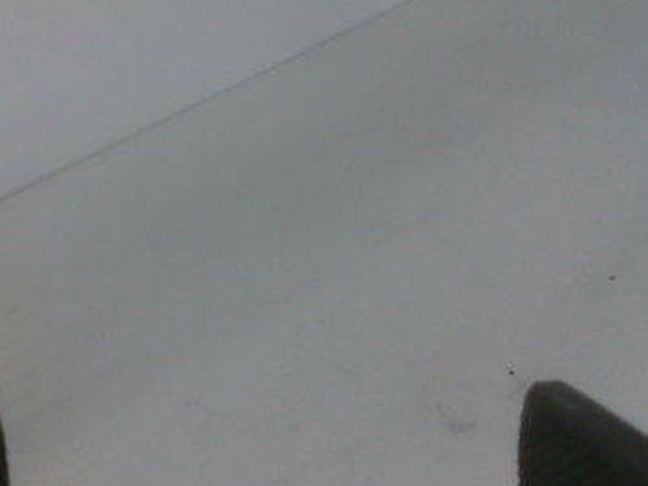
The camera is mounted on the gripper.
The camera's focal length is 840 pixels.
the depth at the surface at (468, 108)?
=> 68.4 cm.
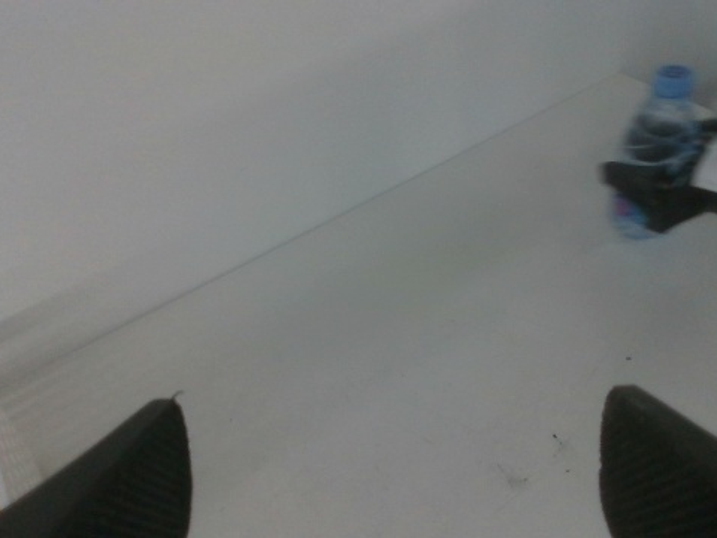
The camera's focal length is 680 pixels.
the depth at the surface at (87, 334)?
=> 69.3 cm.
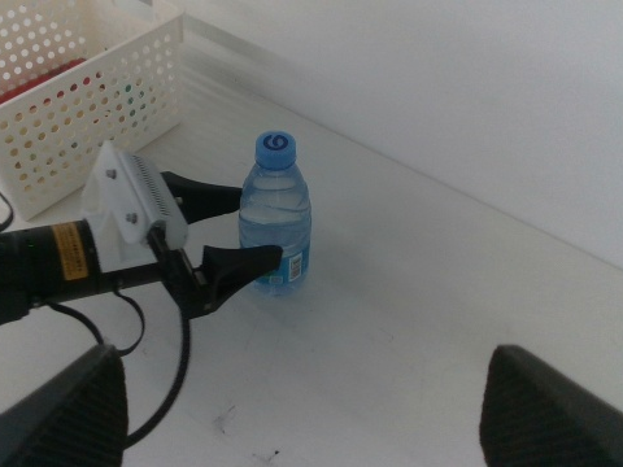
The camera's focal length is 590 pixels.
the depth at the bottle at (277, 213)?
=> 47.2 cm.
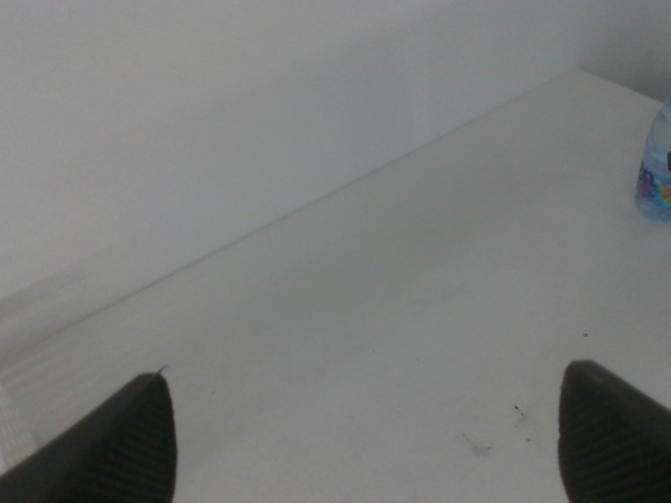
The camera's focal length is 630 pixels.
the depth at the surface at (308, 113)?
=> 70.7 cm.
